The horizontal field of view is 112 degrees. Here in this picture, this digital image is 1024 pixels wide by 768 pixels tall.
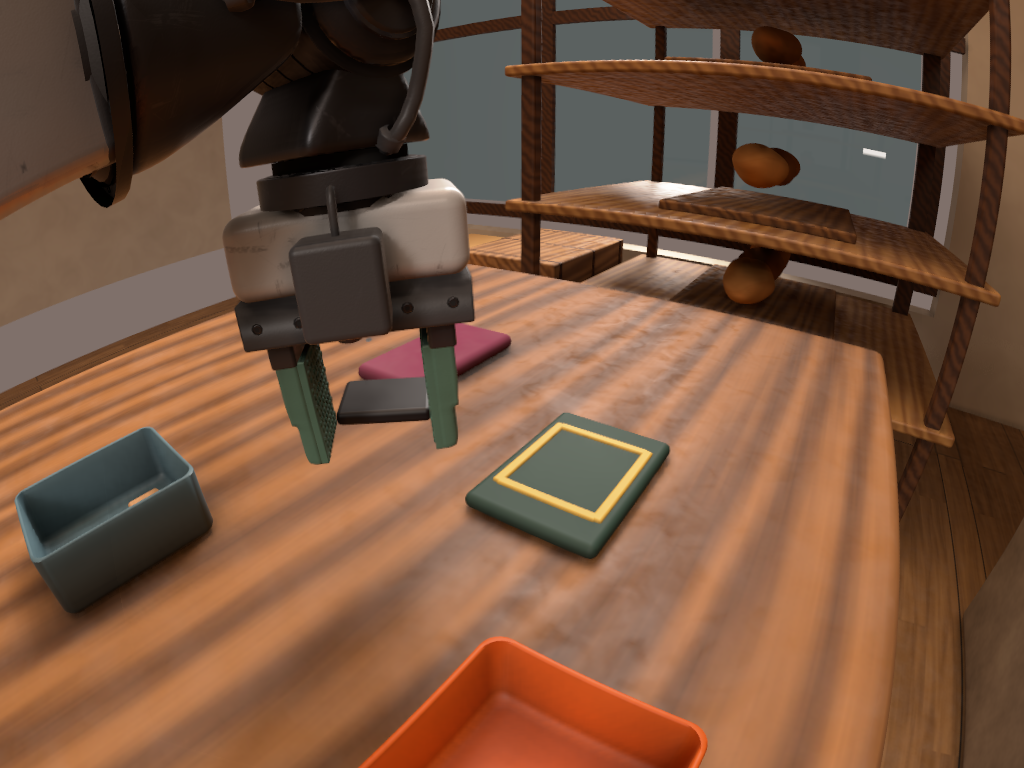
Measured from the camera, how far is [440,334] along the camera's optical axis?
0.210 metres

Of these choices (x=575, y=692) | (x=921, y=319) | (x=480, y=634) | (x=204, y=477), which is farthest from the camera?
(x=921, y=319)

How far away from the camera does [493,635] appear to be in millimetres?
255

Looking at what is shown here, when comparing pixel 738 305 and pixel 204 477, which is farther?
pixel 738 305

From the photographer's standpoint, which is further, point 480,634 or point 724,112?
point 724,112

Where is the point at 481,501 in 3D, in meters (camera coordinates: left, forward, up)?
(0.020, 0.340, -0.077)

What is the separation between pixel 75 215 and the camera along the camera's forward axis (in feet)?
13.325

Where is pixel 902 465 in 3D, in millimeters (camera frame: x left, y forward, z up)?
(-1609, 1727, -336)

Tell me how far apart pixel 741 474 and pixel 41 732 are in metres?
0.497

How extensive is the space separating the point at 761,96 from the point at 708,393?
1.395 m

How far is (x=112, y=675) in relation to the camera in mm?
199

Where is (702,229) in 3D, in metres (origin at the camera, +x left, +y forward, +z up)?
(-0.498, 1.270, 0.404)

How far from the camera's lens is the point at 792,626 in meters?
0.245

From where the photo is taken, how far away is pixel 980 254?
86.9cm

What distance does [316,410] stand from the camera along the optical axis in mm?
219

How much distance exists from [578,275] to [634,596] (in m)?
2.064

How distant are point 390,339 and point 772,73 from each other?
3.620ft

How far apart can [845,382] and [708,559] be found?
0.357m

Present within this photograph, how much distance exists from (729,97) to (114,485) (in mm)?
1940

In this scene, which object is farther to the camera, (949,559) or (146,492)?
(949,559)

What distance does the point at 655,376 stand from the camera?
0.531 m

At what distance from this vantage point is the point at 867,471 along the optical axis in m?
0.369

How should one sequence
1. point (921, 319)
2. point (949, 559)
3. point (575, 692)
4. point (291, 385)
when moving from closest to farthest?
point (575, 692)
point (291, 385)
point (949, 559)
point (921, 319)
